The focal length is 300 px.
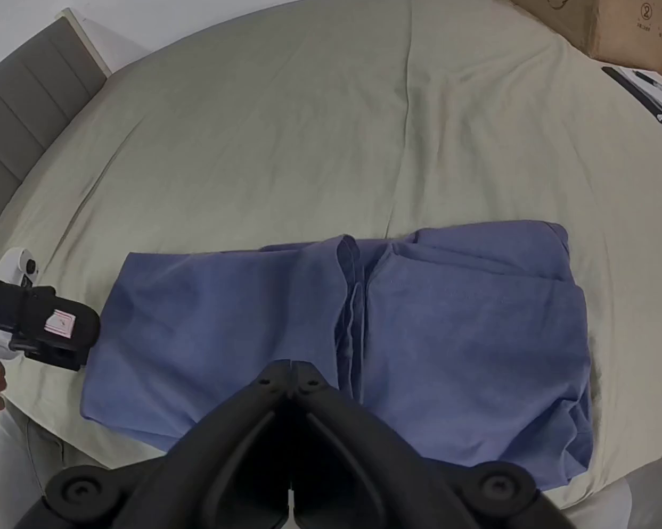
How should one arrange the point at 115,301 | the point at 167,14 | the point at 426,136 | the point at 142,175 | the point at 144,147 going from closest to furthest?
the point at 115,301 → the point at 426,136 → the point at 142,175 → the point at 144,147 → the point at 167,14

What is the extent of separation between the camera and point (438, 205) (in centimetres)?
25.3

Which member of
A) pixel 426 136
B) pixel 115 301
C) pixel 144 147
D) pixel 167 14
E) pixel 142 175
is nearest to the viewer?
pixel 115 301

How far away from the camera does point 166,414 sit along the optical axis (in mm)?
179

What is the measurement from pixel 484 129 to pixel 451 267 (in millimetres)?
193

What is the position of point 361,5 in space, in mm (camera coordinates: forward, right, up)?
(577, 105, 644)

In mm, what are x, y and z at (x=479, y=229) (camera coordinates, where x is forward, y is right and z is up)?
(219, 116, 25)

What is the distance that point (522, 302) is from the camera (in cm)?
18.4

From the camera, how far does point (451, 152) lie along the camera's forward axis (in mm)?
279

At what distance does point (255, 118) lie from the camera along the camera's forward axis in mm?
374

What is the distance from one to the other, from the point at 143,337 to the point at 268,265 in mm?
127

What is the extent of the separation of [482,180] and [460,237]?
8.5 centimetres

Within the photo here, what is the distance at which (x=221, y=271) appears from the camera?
237 millimetres

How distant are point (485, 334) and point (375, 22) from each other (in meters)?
0.627

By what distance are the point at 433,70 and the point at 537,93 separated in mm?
153

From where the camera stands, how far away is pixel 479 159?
10.62 inches

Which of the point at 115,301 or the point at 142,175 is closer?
the point at 115,301

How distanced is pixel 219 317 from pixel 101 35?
1334 mm

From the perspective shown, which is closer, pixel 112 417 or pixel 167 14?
pixel 112 417

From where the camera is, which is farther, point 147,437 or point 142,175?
point 142,175

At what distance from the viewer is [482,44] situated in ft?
1.280

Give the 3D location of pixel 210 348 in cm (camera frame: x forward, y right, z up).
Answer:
(20.9, -8.8, -6.4)

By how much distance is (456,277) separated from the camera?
7.85 inches
